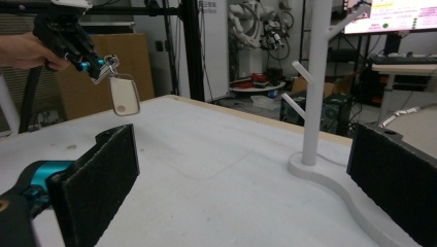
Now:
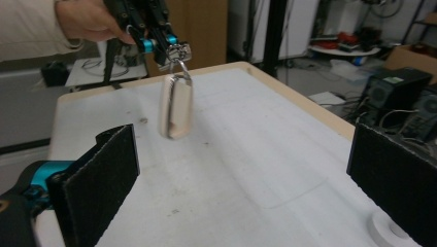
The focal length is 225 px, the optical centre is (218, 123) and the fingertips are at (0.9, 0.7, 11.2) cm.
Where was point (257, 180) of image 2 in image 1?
[193, 163]
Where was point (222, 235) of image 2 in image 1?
[167, 206]
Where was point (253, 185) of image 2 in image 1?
[190, 167]
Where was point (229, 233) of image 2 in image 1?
[173, 203]
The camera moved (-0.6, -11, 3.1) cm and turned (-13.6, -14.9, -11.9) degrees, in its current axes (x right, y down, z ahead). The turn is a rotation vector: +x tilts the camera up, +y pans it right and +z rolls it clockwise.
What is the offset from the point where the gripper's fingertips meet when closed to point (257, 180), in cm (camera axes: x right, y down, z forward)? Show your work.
In image 1: (193, 163)
Lens distortion: small
With the camera's turn undone = (193, 163) rotated by (13.6, 14.9, 11.9) degrees = (250, 109)
Parallax in y = 109 - 180 = -71 px
Pixels from centre = 109 - 123 = -14 px
Depth = (focal length * move down - pixels from centre * move ahead) / parallax = (225 * (-11) - (-14) * 3.1) / (-71) = (-2475 - (-43.4)) / (-71) = -2431.6 / (-71) = 34.2 cm
Right of the camera = (x - centre x) * depth / focal length = (257 - 218) * 34.2 / 225 = 5.9 cm
Down from the camera = (y - centre y) * depth / focal length = (180 - 123) * 34.2 / 225 = 8.7 cm
Offset = (right, down, depth) - fingertips = (5.9, 8.7, 34.2) - (0.9, 0.7, 11.2) = (5.0, 8.0, 23.0) cm
Between the fingers? no
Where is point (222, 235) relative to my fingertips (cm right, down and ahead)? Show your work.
In image 1: (167, 206)
Lens distortion: small
With the camera's turn undone = (167, 206) rotated by (13.6, 14.9, 11.9) degrees = (218, 142)
Parallax in y = 142 - 235 = -93 px
Pixels from centre = 142 - 123 = 19 px
Depth = (focal length * move down - pixels from centre * move ahead) / parallax = (225 * (-11) - 19 * 3.1) / (-93) = (-2475 - 58.9) / (-93) = -2533.9 / (-93) = 27.2 cm
Right of the camera = (x - centre x) * depth / focal length = (222 - 218) * 27.2 / 225 = 0.5 cm
Down from the camera = (y - centre y) * depth / focal length = (235 - 123) * 27.2 / 225 = 13.5 cm
Offset = (right, down, depth) - fingertips = (0.5, 13.5, 27.2) - (0.9, 0.7, 11.2) = (-0.4, 12.8, 16.0) cm
Between the fingers? no
